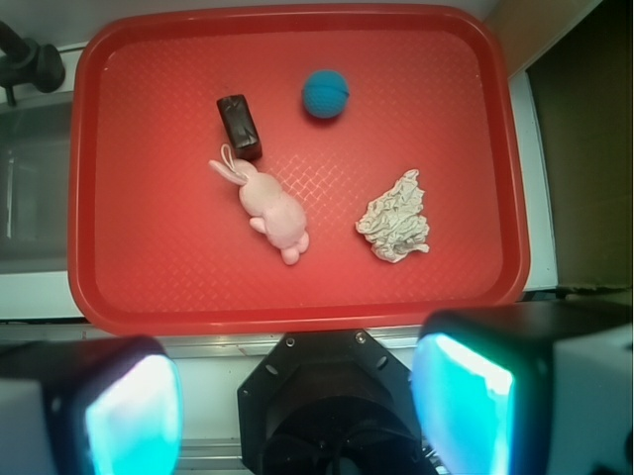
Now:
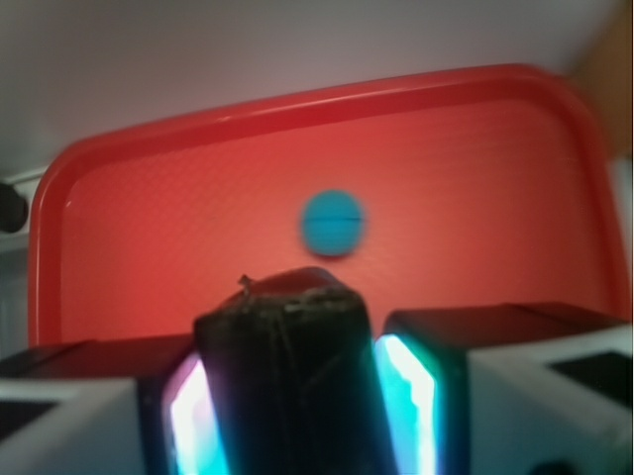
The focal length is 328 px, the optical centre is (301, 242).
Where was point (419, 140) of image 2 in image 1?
[381, 49]
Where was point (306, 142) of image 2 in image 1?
[300, 41]
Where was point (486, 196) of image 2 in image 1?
[422, 93]
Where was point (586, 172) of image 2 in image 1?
[491, 84]
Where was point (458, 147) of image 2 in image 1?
[406, 58]
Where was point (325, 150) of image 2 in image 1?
[313, 49]
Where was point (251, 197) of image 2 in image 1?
[256, 75]
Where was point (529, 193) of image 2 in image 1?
[451, 95]
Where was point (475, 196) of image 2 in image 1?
[414, 92]
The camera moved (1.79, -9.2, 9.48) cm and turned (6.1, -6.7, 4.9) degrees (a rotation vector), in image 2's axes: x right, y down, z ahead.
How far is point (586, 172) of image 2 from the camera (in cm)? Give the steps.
In image 1: (491, 84)
Lens distortion: too large to triangulate
Depth by eye ≈ 20.2 cm
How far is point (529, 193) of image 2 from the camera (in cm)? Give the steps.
In image 1: (451, 95)
Lens distortion: too large to triangulate
Depth by eye ≈ 21.2 cm
